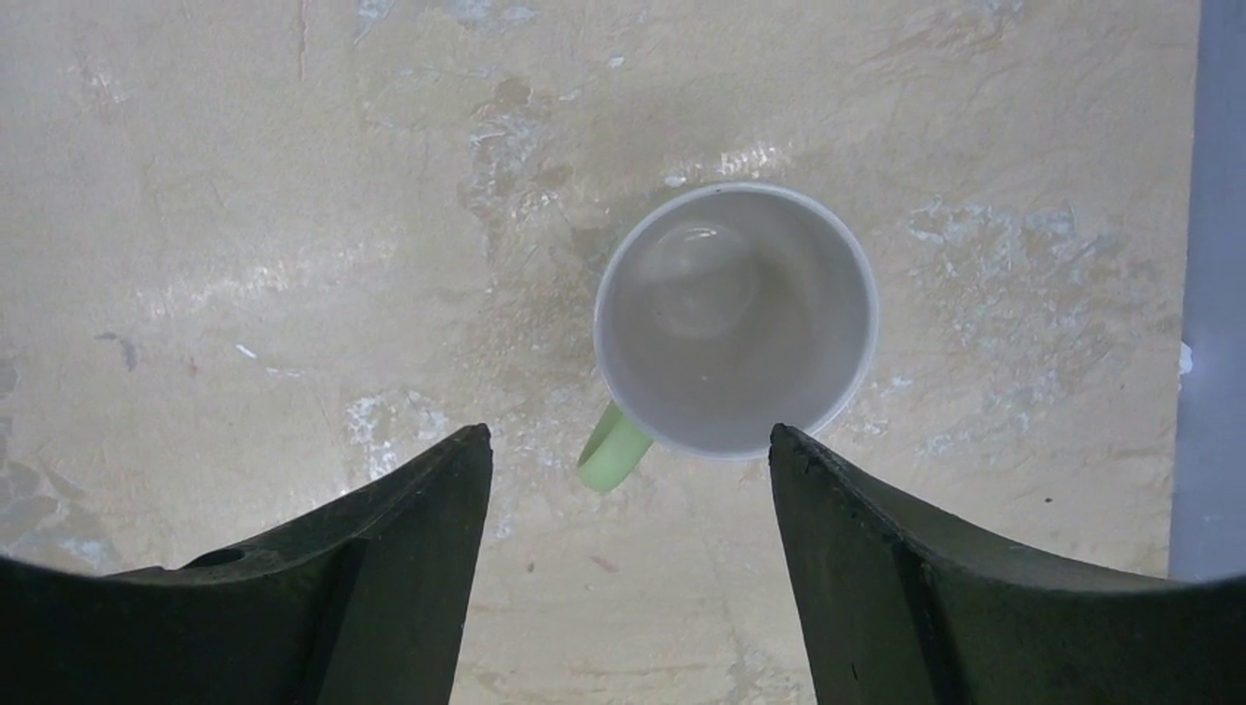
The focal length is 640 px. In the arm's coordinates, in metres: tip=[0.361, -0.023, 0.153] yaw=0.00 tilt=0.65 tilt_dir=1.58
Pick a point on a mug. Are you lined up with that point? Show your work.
Mug: pixel (738, 294)
Spot straight below the gripper: (628, 427)
Gap right in the picture ≈ 0.046 m
Gap up in the picture ≈ 0.034 m
Picture right, in the arm's axes = (cos(yaw), sin(yaw)) = (cos(0.00), sin(0.00)) = (1.000, 0.000)
Picture up, in the arm's axes = (-sin(yaw), cos(yaw)) = (0.000, 1.000)
Move = gap right · picture right + gap up · picture up = 0.046 · (1.000, 0.000) + 0.034 · (0.000, 1.000) = (0.046, 0.034) m
New position = tip + move = (0.361, -0.023) + (0.046, 0.034) = (0.407, 0.011) m
Length of the move = √(0.046² + 0.034²) = 0.057 m
Lined up (within 0.02 m)? 0.057 ≥ 0.02, so no
